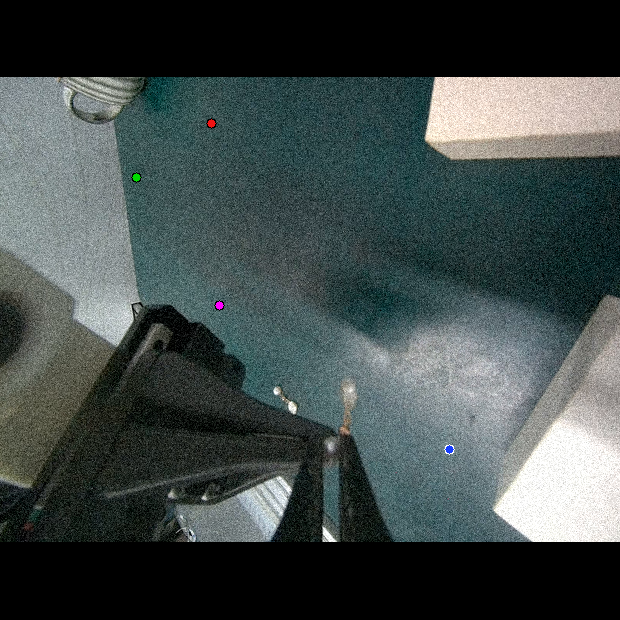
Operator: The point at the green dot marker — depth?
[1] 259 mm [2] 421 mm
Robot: [2] 421 mm
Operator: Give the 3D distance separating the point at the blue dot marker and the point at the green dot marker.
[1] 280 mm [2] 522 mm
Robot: [2] 522 mm
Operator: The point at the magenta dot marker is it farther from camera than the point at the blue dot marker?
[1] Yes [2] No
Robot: [1] Yes
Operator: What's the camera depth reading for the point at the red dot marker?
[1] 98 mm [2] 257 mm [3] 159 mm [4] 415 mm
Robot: [2] 257 mm
